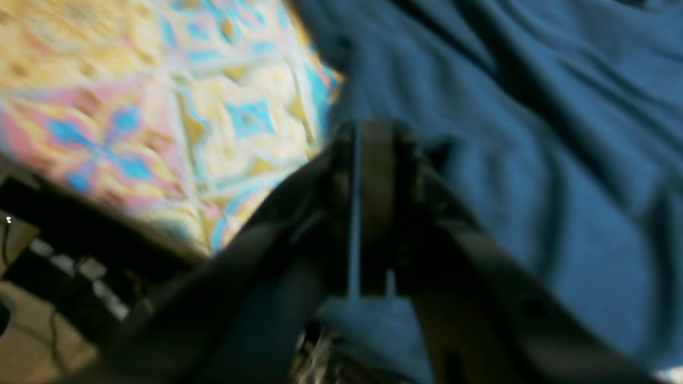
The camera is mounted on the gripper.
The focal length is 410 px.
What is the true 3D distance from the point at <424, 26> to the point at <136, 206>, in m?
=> 0.250 m.
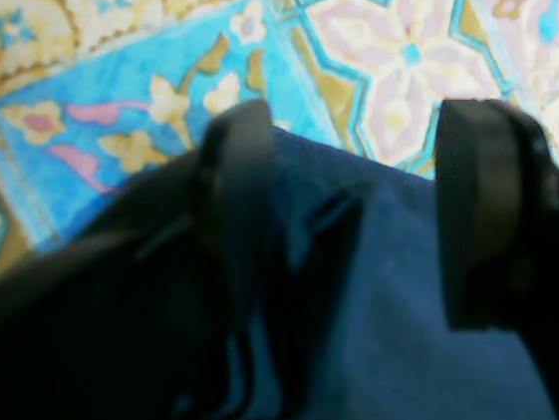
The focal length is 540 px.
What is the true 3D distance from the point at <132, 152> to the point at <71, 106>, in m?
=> 0.021 m.
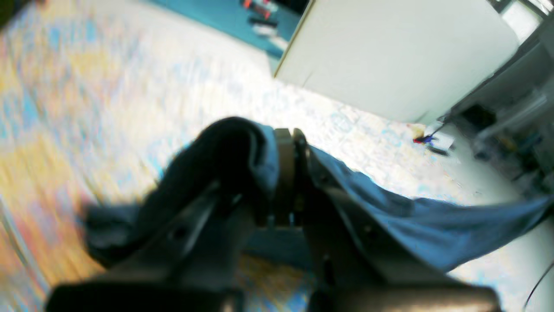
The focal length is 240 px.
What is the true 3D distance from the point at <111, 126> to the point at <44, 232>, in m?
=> 0.196 m.
